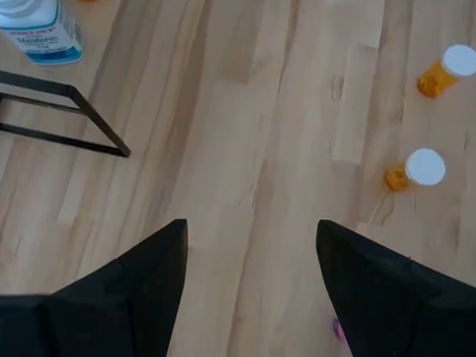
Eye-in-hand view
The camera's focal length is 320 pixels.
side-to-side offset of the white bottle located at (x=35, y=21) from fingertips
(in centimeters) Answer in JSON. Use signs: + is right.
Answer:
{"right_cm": -16.4}
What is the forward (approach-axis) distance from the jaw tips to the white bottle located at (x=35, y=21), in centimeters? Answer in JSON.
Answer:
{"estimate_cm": 18.3}
